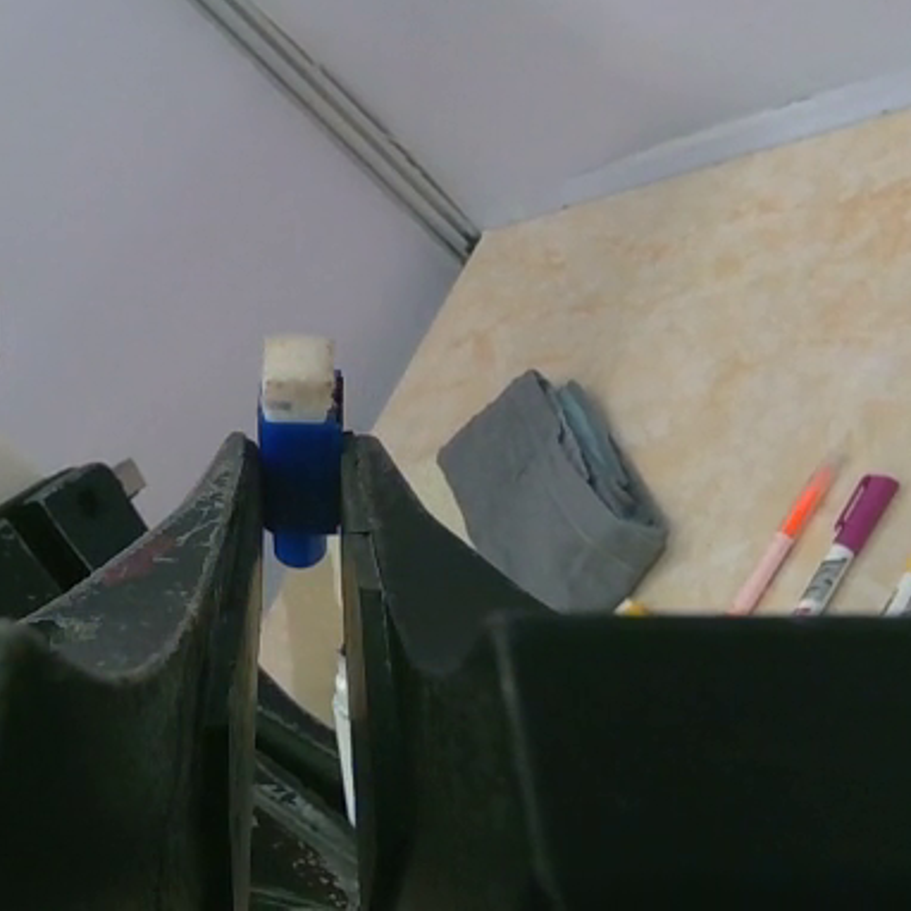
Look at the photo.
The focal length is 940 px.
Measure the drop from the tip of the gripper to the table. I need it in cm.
32.7 centimeters

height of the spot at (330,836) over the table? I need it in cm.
26.9 centimeters

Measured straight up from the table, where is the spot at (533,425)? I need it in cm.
3.6 centimeters

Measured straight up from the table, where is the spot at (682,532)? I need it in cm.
0.0 centimeters

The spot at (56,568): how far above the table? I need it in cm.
32.5 centimeters

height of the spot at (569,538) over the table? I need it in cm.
3.6 centimeters

